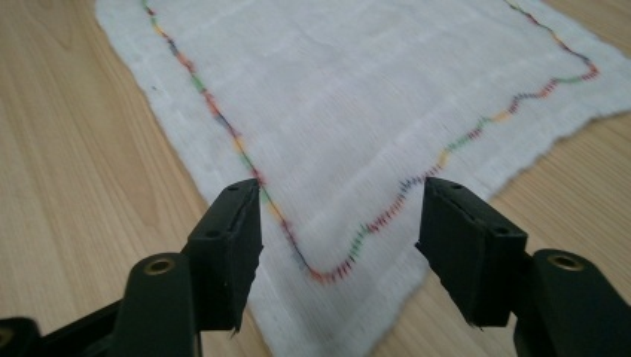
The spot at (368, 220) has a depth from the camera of 148 mm.
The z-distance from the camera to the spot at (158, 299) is 55 mm.
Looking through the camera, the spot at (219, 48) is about 204 mm away.
